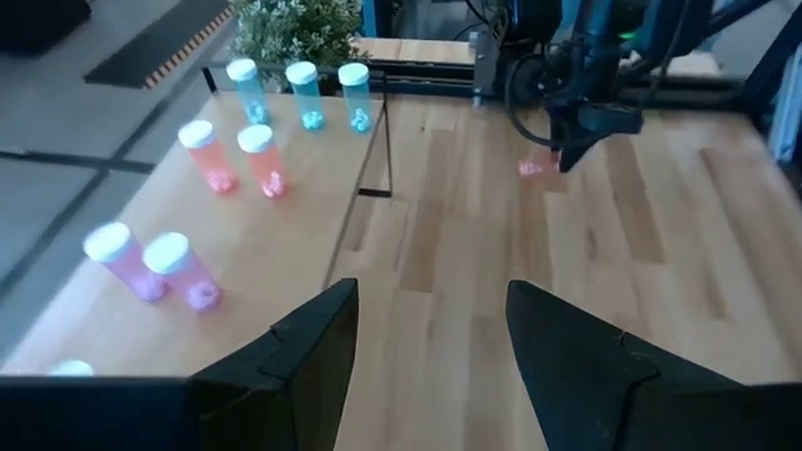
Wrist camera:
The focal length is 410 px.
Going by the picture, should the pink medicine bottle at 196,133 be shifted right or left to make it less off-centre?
Right.
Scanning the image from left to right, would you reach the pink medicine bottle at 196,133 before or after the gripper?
Before.
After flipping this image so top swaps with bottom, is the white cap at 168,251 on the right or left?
Left.
